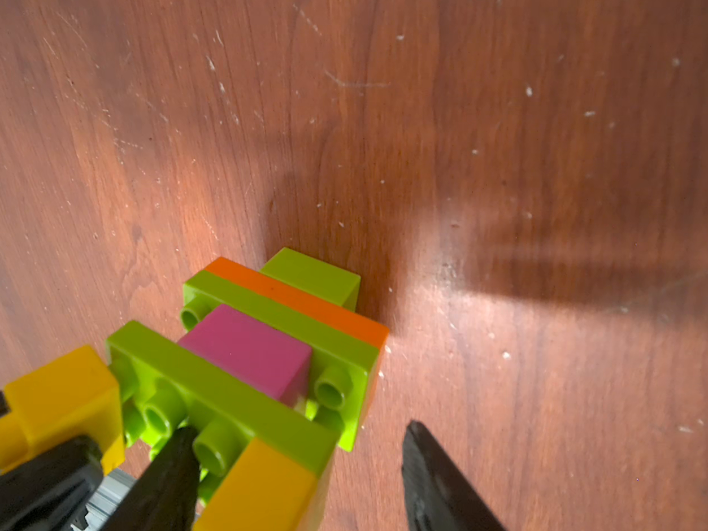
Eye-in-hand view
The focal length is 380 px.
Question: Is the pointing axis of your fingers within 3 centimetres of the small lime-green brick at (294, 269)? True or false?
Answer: True

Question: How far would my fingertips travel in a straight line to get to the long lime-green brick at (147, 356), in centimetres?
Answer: 4.5

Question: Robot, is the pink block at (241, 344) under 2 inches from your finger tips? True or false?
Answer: True

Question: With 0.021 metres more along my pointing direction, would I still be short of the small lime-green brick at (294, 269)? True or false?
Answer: True

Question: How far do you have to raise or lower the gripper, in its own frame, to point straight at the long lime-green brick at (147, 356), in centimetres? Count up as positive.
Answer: 2.1

